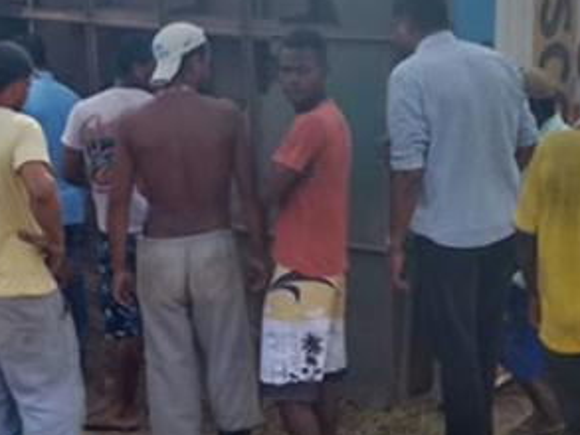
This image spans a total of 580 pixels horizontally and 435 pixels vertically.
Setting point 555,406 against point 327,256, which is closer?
point 327,256

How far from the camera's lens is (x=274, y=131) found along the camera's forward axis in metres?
5.98

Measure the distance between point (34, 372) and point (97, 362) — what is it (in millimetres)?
1929

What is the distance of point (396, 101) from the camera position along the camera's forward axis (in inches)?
187

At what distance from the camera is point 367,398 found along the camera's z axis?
584 cm

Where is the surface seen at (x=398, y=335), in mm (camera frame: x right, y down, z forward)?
(491, 535, 5732)

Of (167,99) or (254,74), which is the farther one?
(254,74)

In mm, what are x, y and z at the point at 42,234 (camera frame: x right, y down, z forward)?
(-879, 61, 4336)

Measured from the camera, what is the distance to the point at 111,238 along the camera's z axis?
4714 millimetres

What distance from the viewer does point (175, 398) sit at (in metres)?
4.81

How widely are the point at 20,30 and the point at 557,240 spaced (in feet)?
13.3

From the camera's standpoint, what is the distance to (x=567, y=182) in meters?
4.08

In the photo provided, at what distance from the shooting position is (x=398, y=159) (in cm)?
473

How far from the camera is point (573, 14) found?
21.2 feet

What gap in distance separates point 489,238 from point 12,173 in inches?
70.8

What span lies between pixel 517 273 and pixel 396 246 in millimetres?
814

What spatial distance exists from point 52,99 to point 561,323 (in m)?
2.46

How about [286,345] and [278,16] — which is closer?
[286,345]

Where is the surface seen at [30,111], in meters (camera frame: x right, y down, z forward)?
(-1.15, -0.47, 5.39)

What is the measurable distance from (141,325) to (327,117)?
1.33m

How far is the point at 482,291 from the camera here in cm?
486
